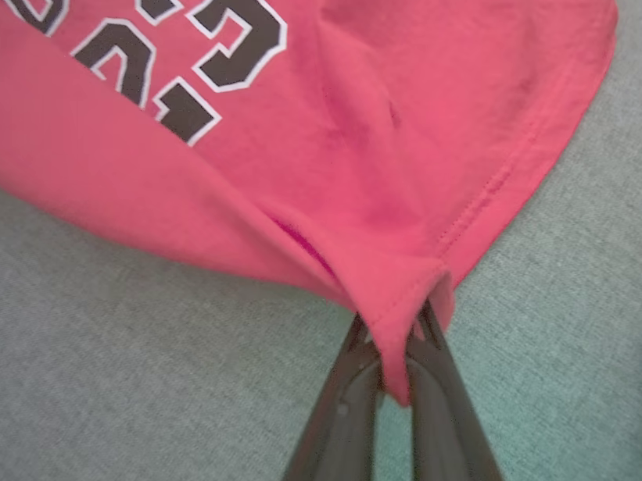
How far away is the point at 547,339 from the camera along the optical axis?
126 mm

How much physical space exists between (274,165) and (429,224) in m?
0.064

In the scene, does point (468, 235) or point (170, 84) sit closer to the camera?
point (468, 235)

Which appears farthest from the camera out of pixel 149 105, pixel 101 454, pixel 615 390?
pixel 149 105

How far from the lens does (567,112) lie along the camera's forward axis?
14.9 cm

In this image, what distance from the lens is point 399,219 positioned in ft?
0.450

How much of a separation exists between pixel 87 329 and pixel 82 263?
0.087ft

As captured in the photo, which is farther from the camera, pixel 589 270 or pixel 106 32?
pixel 106 32

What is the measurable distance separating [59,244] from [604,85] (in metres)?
0.242

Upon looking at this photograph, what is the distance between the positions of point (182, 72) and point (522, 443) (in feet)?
0.648

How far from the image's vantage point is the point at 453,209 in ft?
0.467

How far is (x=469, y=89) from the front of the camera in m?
0.154

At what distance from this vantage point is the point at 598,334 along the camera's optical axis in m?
0.123

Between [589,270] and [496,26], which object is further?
[496,26]

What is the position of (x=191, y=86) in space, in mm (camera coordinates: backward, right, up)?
(-174, -53, 64)

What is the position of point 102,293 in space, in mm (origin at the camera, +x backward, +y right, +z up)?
(-162, -83, -21)

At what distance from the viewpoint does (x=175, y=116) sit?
0.172 m

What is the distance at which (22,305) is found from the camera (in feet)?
0.553

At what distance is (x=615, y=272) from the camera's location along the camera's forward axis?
0.421 feet

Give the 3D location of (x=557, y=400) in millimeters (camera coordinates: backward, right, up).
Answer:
(-119, 82, -56)

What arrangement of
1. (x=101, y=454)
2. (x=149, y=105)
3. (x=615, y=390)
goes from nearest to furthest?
(x=615, y=390)
(x=101, y=454)
(x=149, y=105)

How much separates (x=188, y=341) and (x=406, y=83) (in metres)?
0.133

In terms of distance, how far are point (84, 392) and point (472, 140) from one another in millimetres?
177
